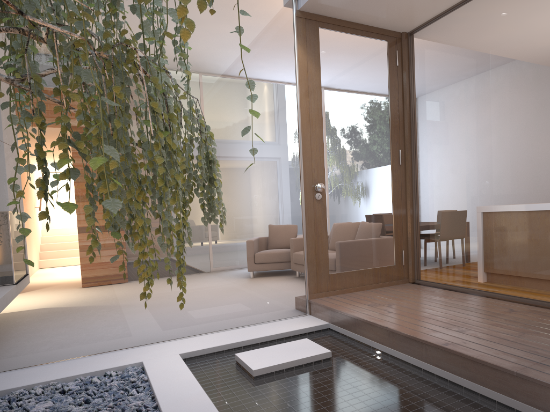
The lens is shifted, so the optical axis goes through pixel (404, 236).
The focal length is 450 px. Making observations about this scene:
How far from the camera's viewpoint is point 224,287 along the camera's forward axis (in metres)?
3.54

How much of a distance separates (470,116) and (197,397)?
283cm

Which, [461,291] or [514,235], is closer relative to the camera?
[514,235]

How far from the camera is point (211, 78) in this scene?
3.43 m

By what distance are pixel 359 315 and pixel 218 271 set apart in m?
1.19

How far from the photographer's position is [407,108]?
4.43 metres

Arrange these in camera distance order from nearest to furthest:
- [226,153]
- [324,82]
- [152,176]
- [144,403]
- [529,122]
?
[152,176]
[144,403]
[529,122]
[226,153]
[324,82]

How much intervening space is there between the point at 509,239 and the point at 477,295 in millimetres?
622

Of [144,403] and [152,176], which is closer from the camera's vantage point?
[152,176]

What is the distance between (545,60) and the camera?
3140 millimetres

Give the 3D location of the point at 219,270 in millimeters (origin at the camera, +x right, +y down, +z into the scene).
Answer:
(-1414, 266, 3518)

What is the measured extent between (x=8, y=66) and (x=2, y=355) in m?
2.16

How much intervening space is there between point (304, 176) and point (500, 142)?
1656mm

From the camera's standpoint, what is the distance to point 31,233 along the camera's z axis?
113 inches

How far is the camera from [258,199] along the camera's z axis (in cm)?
367

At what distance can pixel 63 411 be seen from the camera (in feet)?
7.46

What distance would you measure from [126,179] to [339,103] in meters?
3.08

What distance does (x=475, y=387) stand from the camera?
2272 millimetres

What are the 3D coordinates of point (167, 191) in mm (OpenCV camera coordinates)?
(-565, -109, 1085)

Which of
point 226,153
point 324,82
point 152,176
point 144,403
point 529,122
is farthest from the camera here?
point 324,82

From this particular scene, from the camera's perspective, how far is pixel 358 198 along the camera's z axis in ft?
13.8

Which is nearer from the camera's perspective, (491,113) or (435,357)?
(435,357)

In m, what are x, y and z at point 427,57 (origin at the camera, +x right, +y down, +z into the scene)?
(0.21, -1.67, 4.19)
